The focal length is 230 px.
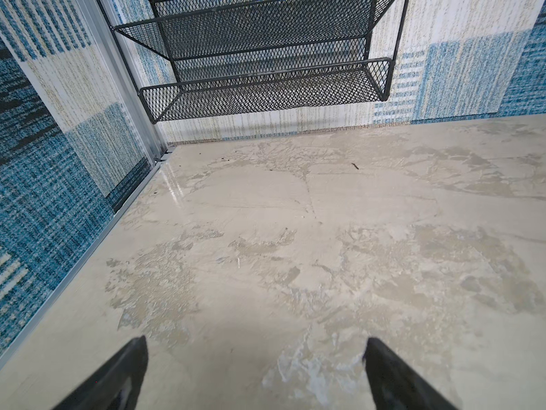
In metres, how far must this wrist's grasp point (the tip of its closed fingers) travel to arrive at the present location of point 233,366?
0.094

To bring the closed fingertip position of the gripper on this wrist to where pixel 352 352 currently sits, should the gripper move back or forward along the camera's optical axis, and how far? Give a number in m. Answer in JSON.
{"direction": "forward", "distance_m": 0.068}

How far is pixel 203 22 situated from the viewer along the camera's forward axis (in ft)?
1.129

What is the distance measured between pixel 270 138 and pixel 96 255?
11.01 inches

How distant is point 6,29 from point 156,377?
14.71 inches

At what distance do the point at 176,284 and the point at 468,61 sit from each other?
1.660ft

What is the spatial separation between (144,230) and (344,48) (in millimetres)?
381

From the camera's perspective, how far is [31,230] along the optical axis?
259 millimetres

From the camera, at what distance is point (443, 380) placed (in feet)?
0.491

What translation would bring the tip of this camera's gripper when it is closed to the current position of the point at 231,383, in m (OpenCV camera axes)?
(-0.023, 0.066, 0.063)

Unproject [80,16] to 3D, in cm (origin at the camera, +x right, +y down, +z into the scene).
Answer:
(-28.2, -25.8, 31.0)

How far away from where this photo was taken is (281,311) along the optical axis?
7.38 inches

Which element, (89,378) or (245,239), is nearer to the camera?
(89,378)

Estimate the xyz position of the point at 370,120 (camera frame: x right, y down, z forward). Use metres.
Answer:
(0.151, -0.125, 0.367)

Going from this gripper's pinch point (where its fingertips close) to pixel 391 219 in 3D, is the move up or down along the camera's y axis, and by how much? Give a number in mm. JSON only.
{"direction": "up", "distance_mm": 35}

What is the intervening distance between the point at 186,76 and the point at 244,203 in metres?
0.269

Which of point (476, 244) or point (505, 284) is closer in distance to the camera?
point (505, 284)

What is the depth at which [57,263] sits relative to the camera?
0.289 metres

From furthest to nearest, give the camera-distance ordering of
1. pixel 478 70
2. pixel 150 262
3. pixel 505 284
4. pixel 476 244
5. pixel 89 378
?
pixel 478 70
pixel 150 262
pixel 476 244
pixel 505 284
pixel 89 378

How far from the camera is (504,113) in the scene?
1.319 ft

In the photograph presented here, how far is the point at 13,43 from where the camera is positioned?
9.37 inches

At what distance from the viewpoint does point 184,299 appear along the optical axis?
203mm

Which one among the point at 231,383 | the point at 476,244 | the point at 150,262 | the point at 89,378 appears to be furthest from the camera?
the point at 150,262

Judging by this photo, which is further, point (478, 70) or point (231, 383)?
point (478, 70)

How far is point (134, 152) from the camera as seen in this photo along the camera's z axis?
0.424 m

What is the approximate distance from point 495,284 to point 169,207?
0.325m

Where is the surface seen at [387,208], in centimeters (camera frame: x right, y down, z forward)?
(11.7, 0.3, 24.5)
